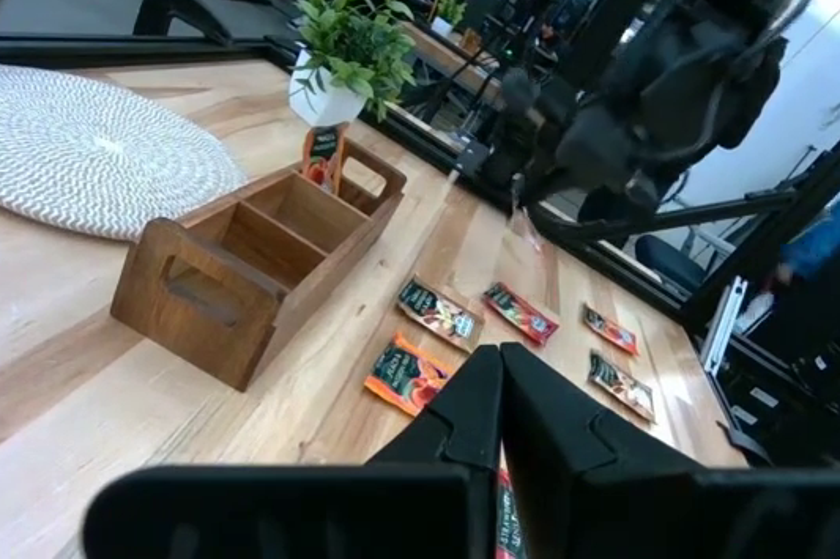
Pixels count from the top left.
### how far ahead of the gripper tips is the red tea sachet located at (x=408, y=378) along its axis
Options: 20.3 cm | 40.8 cm
20.3 cm

### For the fingers to point straight at the red tea sachet located at (x=408, y=378), how much horizontal and vertical travel is needed?
Options: 4.2 cm to the left, 12.3 cm up | 4.2 cm to the right, 12.3 cm down | 4.2 cm to the right, 12.3 cm up | 4.2 cm to the left, 12.3 cm down
4.2 cm to the left, 12.3 cm down

### Determine the left-right offset of the brown wooden three-compartment tray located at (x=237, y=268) from the fingertips.
Options: 11.3 cm to the right | 11.3 cm to the left
11.3 cm to the left

### how far is the brown wooden three-compartment tray in front of gripper along the direction its pointing
Options: 13.1 cm | 8.5 cm
13.1 cm

